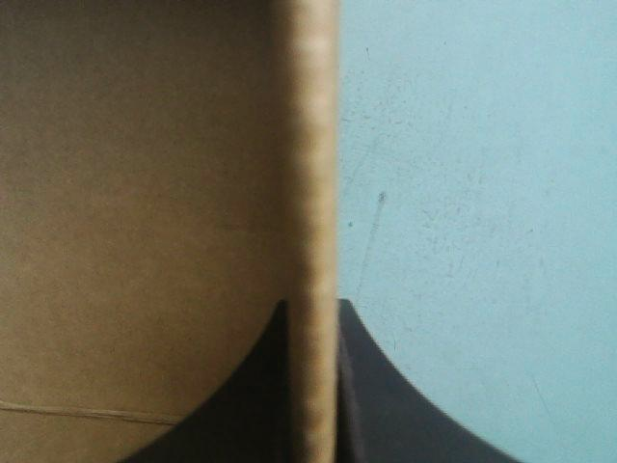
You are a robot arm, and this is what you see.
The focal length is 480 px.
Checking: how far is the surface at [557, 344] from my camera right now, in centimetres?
39.3
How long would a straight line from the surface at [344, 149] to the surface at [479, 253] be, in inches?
5.8
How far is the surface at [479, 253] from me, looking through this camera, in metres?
0.408
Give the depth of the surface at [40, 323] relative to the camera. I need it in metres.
0.177
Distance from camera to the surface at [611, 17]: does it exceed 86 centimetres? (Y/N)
N
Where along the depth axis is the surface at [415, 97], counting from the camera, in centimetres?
44.3
